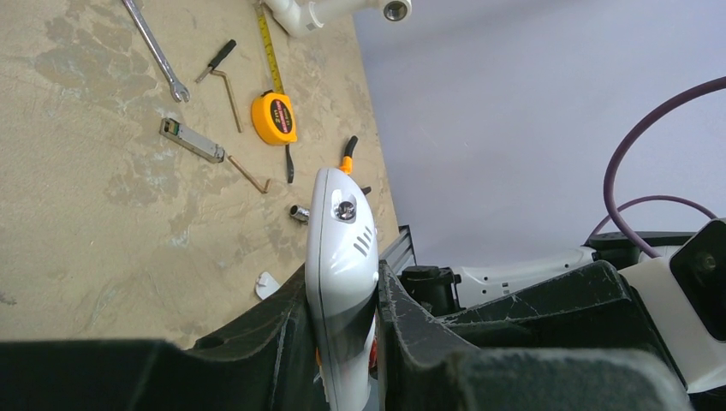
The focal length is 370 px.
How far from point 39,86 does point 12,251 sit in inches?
3.89

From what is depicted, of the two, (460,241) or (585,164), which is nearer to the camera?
(585,164)

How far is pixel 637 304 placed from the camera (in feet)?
0.551

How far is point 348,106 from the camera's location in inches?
26.21

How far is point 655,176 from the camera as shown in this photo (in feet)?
2.274

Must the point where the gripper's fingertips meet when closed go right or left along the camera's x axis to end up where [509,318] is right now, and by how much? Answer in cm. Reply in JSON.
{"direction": "right", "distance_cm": 7.7}

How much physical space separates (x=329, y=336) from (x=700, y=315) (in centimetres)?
16.5

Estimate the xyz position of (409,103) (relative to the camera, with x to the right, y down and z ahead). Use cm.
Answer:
(9.0, -23.2, 80.9)

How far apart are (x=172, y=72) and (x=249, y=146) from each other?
0.339 ft

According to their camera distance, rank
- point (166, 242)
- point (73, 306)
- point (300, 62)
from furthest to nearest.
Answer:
point (300, 62) > point (166, 242) > point (73, 306)

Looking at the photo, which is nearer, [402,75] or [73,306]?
[73,306]

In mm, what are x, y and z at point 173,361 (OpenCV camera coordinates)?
(-18, 14, 34)

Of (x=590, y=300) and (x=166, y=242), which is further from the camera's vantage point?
(x=166, y=242)

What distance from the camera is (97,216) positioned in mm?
235

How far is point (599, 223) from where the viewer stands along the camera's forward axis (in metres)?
0.737

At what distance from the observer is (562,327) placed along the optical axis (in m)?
0.175

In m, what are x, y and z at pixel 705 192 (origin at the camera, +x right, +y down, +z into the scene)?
(0.627, -0.030, 0.676)

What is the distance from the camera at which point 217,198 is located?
0.335 m

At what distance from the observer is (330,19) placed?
47.7 cm

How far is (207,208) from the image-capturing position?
32.1 cm

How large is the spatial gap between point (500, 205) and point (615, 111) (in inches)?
10.82

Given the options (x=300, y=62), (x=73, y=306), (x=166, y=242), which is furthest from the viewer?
(x=300, y=62)

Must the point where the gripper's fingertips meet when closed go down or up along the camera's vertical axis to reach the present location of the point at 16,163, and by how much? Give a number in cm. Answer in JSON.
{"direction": "up", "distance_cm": 4.9}

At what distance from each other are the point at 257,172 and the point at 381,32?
552mm

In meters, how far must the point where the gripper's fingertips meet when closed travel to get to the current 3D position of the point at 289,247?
0.290

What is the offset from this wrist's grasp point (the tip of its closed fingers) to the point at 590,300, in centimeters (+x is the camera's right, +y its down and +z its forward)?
(11.2, 1.9, 2.4)

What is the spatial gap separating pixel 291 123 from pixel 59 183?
24.9 cm
